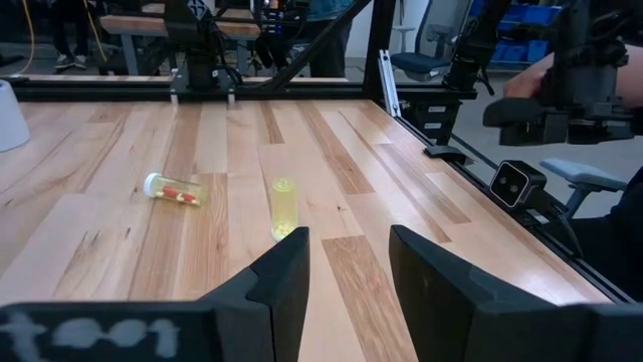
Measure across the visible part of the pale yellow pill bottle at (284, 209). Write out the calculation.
True size ~ 2.3 cm
Opposite edges: (272, 209), (297, 209)
Apparent size = 297 - 272 = 25 px
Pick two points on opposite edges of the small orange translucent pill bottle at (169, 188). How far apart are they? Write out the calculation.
True size ~ 6.4 cm
Opposite edges: (145, 182), (204, 197)
Apparent size = sqrt((204 - 145)**2 + (197 - 182)**2) = 61 px
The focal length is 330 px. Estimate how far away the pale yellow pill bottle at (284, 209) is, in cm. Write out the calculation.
Depth = focal length * true size / apparent size = 330 * 2.3 / 25 = 30.4 cm
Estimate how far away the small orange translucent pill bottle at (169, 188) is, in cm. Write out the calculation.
Depth = focal length * true size / apparent size = 330 * 6.4 / 61 = 34.6 cm
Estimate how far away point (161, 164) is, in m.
0.422
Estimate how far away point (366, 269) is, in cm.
29.1
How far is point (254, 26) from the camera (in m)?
1.690
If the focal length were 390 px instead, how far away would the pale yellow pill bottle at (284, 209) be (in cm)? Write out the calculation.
Depth = focal length * true size / apparent size = 390 * 2.3 / 25 = 35.9 cm
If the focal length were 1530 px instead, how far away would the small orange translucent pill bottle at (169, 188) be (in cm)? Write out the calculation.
Depth = focal length * true size / apparent size = 1530 * 6.4 / 61 = 160.5 cm
